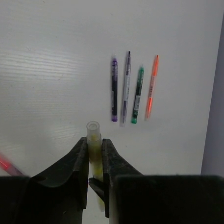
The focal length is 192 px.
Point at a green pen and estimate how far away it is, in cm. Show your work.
Pixel: (137, 95)
Edge pixels: (134, 123), (142, 65)
Span in the image = √((142 - 134)² + (123 - 65)²) = 59 px
Actual span ≈ 11.9 cm
Distance = focal length · actual span / span in the image = 192 · 11.9 / 59 = 38.7 cm
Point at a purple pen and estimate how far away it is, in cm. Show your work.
Pixel: (114, 91)
Edge pixels: (114, 57), (114, 121)
Span in the image = 121 - 57 = 64 px
Actual span ≈ 11.5 cm
Distance = focal length · actual span / span in the image = 192 · 11.5 / 64 = 34.5 cm
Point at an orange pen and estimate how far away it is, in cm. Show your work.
Pixel: (151, 88)
Edge pixels: (147, 119), (157, 55)
Span in the image = √((157 - 147)² + (119 - 55)²) = 65 px
Actual span ≈ 14.1 cm
Distance = focal length · actual span / span in the image = 192 · 14.1 / 65 = 41.6 cm
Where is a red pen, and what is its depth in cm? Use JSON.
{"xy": [0, 161], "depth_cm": 24.7}
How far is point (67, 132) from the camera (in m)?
0.306
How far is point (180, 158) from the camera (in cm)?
56.4
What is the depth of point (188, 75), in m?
0.511
